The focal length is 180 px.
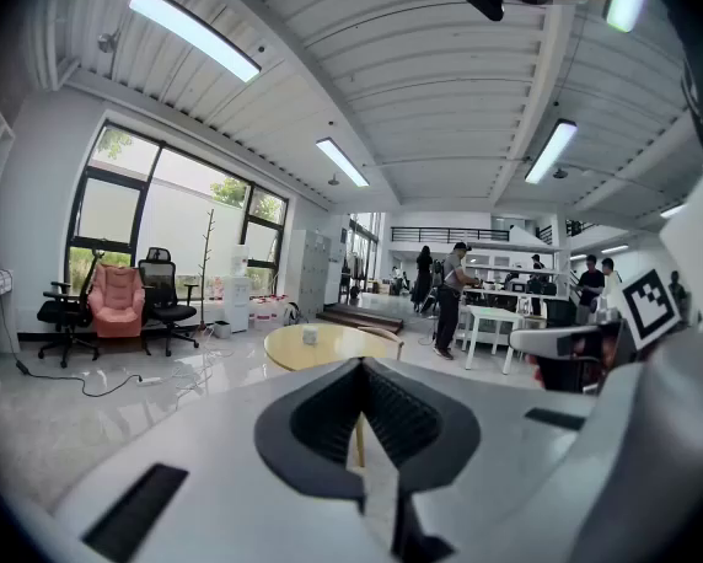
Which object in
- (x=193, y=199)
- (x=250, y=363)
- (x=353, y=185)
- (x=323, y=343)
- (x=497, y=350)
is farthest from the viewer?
(x=353, y=185)

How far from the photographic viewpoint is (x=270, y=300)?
3.029m

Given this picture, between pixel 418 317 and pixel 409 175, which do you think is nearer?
pixel 409 175

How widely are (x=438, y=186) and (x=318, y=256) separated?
2.827 m

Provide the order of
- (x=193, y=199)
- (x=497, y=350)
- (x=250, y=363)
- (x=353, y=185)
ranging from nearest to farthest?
(x=250, y=363), (x=193, y=199), (x=497, y=350), (x=353, y=185)

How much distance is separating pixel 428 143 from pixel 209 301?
154.77 inches

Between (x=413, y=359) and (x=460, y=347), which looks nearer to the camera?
(x=413, y=359)

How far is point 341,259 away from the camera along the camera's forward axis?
4.762 m

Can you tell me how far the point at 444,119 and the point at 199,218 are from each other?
3642 mm

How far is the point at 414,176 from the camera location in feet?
9.467

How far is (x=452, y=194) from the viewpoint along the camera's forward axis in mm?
3275

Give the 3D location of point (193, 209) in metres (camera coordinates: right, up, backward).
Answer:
(-2.443, 1.058, -2.222)

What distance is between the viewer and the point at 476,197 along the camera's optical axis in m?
3.145

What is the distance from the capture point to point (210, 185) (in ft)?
7.782

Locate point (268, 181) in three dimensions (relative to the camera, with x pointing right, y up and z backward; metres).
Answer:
(-1.571, 1.854, -3.012)

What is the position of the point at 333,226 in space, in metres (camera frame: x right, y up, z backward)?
(-0.507, 1.537, -5.035)

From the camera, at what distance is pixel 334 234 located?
16.742ft

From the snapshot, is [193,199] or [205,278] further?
[205,278]

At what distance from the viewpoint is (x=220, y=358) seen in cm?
176.9

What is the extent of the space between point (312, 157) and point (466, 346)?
13.600ft

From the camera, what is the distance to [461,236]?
16.151ft

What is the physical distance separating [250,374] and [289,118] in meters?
2.969

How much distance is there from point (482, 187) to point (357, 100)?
272.8 centimetres
